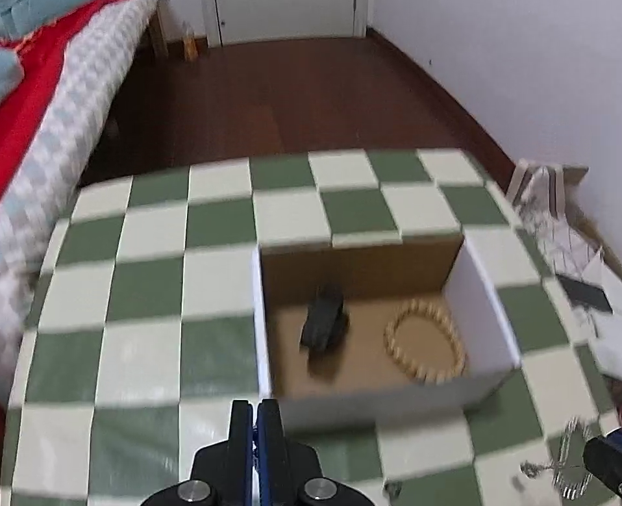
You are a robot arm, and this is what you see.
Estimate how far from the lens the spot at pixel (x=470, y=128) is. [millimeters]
1415 mm.
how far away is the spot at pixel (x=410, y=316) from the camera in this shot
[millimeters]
350 mm.
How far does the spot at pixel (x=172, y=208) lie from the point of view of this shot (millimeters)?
437 mm.
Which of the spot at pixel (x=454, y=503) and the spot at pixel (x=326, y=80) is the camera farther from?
The spot at pixel (x=326, y=80).
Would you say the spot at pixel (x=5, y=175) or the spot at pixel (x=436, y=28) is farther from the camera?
The spot at pixel (x=436, y=28).
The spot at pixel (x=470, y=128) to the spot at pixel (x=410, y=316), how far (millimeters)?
1312 mm.
